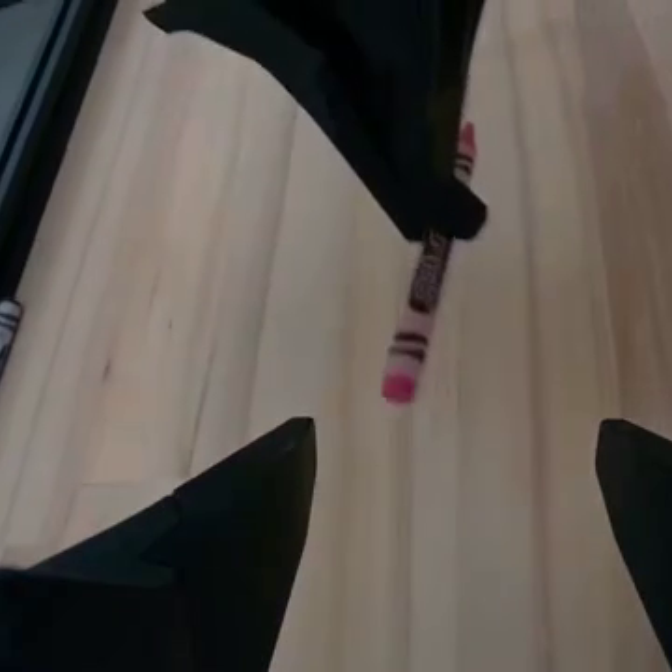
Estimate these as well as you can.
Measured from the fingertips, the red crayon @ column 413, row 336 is 1.5 inches away.
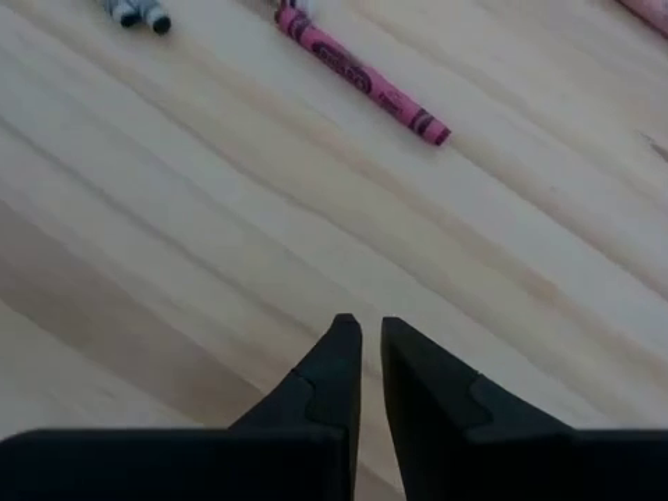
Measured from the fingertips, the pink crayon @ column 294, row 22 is 5.1 inches away.
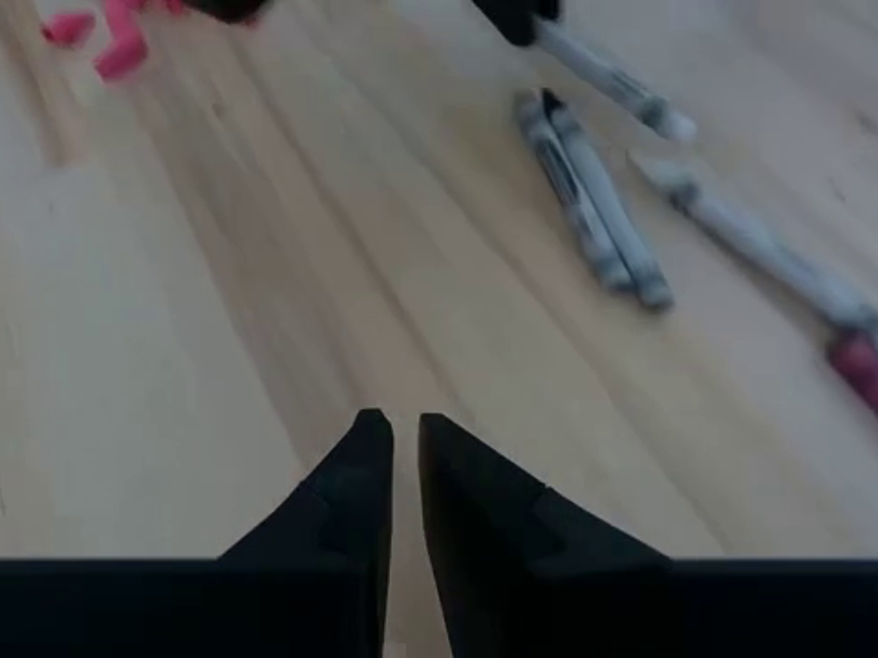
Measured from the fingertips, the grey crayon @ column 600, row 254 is 4.2 inches away.
